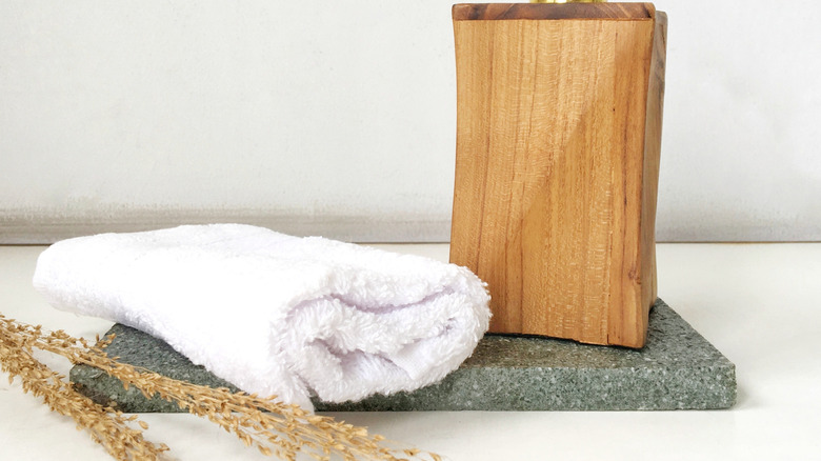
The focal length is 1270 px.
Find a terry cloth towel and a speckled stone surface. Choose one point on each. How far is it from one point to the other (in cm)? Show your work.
Terry cloth towel: pixel (277, 306), depth ≈ 44.4 cm
Speckled stone surface: pixel (497, 374), depth ≈ 50.0 cm
Difference across the image ≈ 8.6 cm
Depth difference = 50.0 - 44.4 = 5.6 cm
Total distance = √(difference across the image² + depth difference²) = √(8.6² + 5.6²) = 10.3 cm
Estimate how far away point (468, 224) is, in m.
0.555
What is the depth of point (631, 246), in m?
0.524
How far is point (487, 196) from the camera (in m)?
0.548
